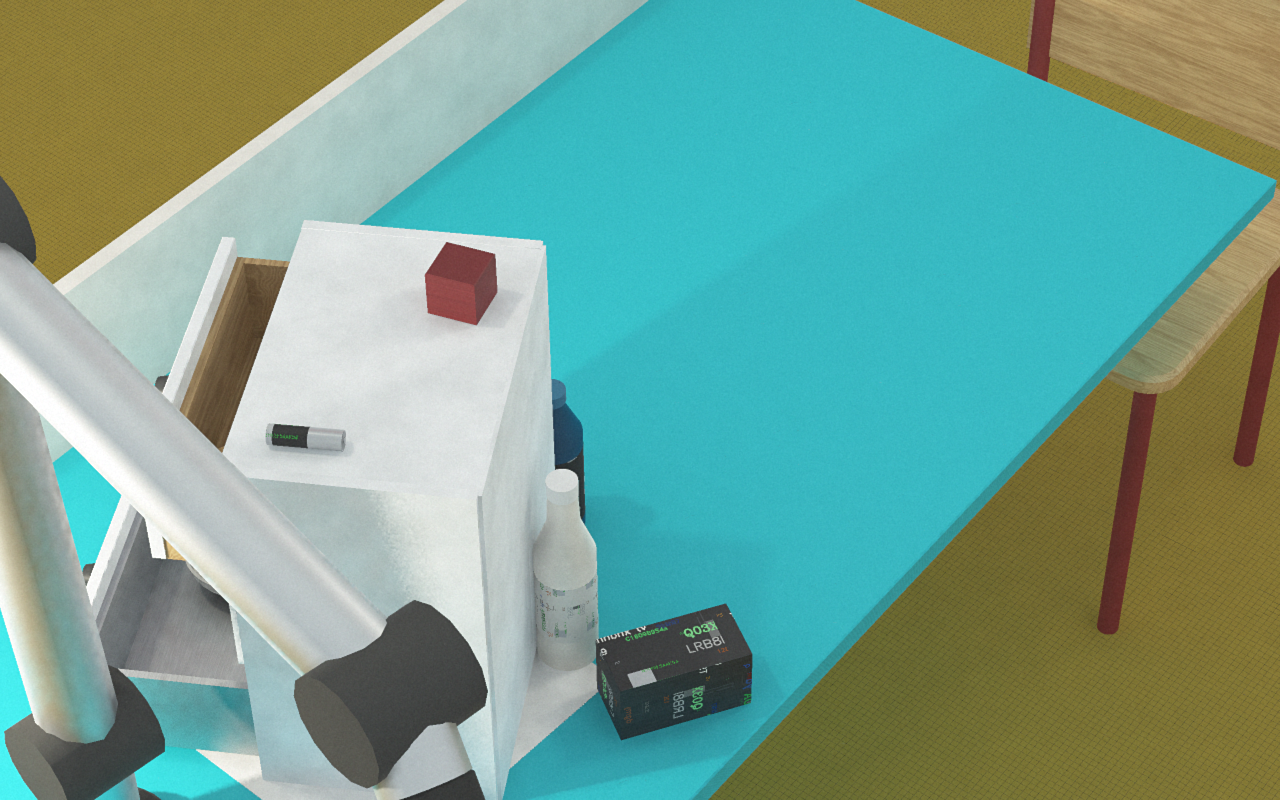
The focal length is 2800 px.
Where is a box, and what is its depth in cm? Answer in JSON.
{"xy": [674, 671], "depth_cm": 260.6}
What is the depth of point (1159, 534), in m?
3.779
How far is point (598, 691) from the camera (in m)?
2.681
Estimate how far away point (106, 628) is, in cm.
262.0
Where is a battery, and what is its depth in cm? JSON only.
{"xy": [305, 437], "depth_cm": 233.8}
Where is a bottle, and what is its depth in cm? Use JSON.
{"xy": [565, 579], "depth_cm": 261.2}
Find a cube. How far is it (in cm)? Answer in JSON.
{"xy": [461, 283], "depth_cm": 243.0}
